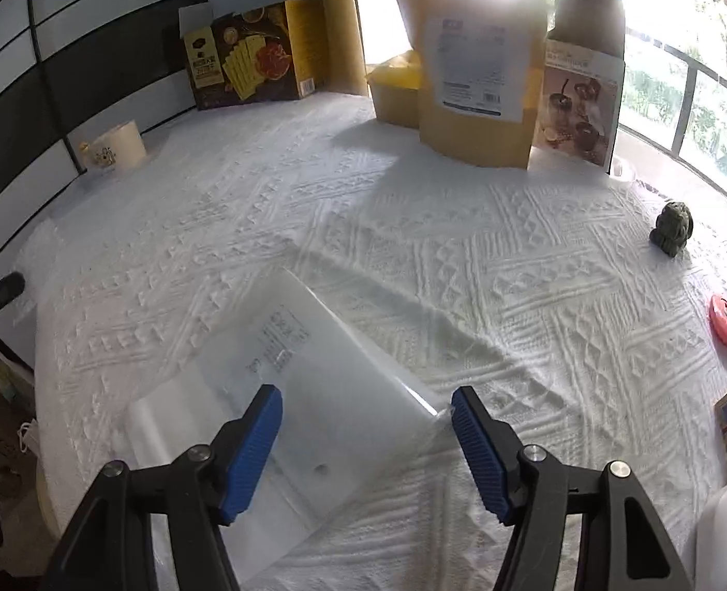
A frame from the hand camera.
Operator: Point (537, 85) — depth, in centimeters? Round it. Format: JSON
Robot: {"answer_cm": 20}
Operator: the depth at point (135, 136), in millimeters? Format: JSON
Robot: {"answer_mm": 414}
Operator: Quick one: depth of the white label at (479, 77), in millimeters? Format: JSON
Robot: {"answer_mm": 216}
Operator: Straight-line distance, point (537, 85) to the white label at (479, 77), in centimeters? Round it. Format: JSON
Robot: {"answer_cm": 5}
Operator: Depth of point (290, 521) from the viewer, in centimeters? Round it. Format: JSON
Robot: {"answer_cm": 10}
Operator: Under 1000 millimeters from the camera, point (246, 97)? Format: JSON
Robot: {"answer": true}
